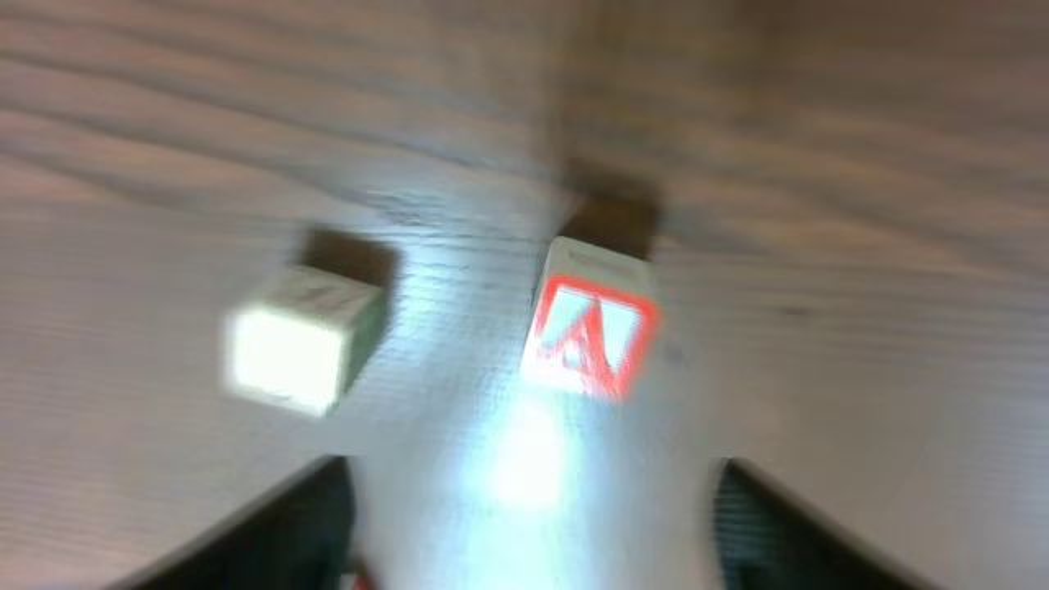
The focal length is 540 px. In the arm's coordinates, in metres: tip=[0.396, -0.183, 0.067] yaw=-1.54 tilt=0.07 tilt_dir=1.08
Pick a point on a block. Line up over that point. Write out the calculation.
Block: pixel (595, 318)
Where the gripper would land: (537, 351)
Offset right in the image: about 0.014 m
Offset up in the image: about 0.011 m
Image right, in the arm's axes = (cos(yaw), sin(yaw)) = (cos(-1.54), sin(-1.54)) = (0.031, -1.000)
Image up, in the arm's axes = (-sin(yaw), cos(yaw)) = (1.000, 0.031)
Move = offset right * image right + offset up * image up = 0.014 * (0.031, -1.000) + 0.011 * (1.000, 0.031) = (0.011, -0.014) m
Target = tip + move = (0.396, -0.183) + (0.011, -0.014) = (0.407, -0.197) m
Distance to move = sqrt(0.011^2 + (-0.014)^2) = 0.018 m
Lined up already (within 0.02 m)? 0.018 < 0.02, so yes
